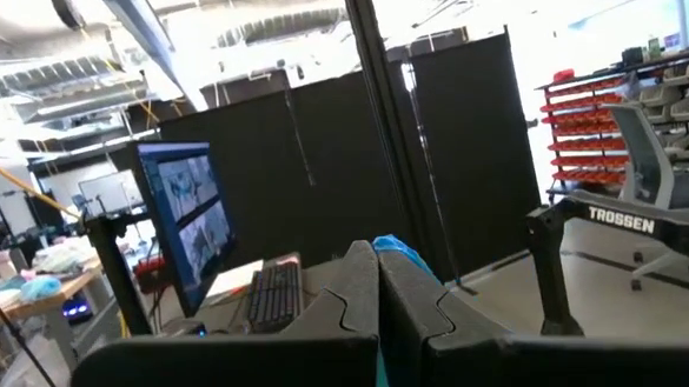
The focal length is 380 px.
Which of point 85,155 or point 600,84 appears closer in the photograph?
point 600,84

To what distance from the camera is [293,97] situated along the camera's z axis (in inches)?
100.23

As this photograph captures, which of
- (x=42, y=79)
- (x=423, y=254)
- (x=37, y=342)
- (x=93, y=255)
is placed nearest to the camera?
(x=423, y=254)

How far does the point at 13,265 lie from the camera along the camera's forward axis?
8.631 feet

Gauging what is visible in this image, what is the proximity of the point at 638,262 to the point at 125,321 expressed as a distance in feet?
10.147

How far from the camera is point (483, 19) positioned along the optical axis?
462.9 centimetres

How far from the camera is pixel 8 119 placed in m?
4.278

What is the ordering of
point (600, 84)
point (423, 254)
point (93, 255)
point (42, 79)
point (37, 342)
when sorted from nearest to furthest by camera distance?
point (423, 254) → point (37, 342) → point (93, 255) → point (600, 84) → point (42, 79)

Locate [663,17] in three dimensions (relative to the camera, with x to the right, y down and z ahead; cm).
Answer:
(271.1, -150.0, 322.1)

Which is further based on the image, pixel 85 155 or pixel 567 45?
pixel 85 155

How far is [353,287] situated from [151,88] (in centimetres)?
522.2

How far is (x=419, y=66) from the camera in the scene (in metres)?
2.801

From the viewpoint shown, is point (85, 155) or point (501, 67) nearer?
point (501, 67)

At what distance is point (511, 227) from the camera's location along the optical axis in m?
3.158

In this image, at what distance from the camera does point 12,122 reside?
429.3 centimetres

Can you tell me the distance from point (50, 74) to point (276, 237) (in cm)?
341.5

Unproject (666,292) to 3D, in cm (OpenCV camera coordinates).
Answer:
(193.0, 59.4, 225.7)

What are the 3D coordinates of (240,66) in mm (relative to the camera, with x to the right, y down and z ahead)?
(-1229, -1507, 4530)

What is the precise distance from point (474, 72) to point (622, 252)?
5.763 feet

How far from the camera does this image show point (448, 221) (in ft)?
9.877

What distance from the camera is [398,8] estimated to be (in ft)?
15.037

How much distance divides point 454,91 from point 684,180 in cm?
149.8

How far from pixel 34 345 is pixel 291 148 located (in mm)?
1982
